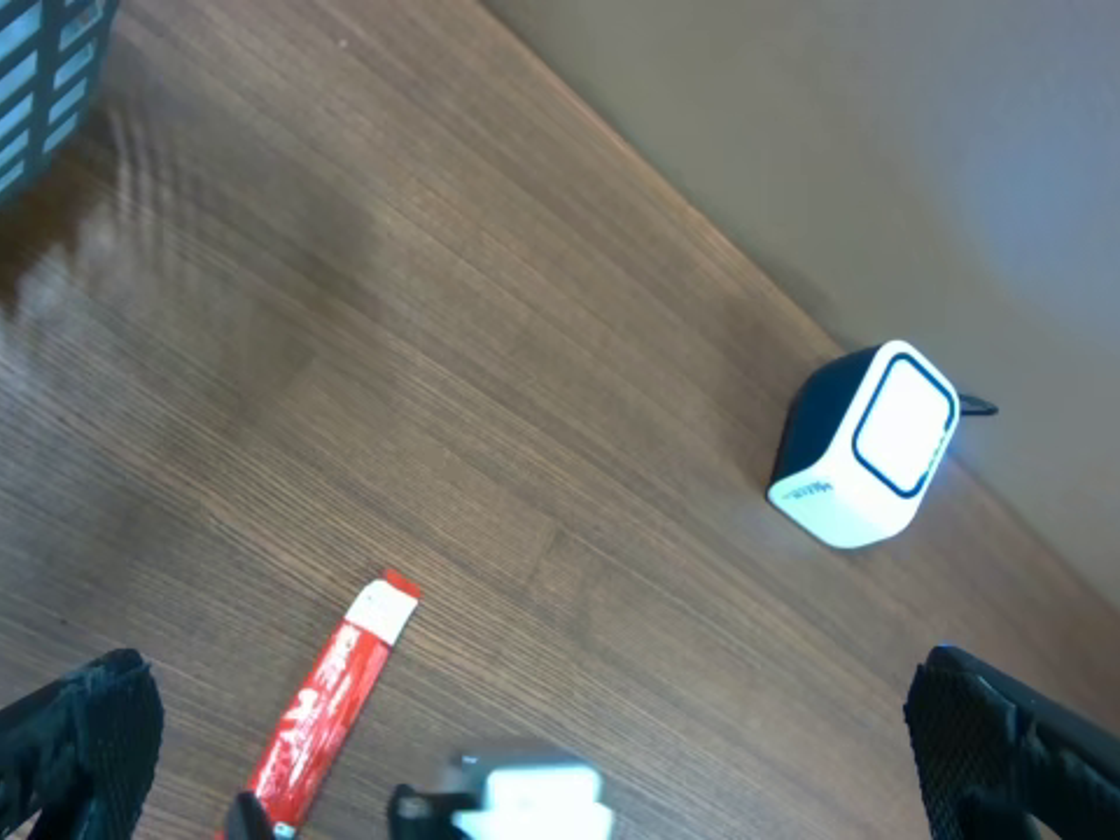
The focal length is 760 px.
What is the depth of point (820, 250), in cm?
56.2
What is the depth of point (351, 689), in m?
0.341
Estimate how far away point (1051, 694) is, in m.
0.649
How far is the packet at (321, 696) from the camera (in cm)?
33.8
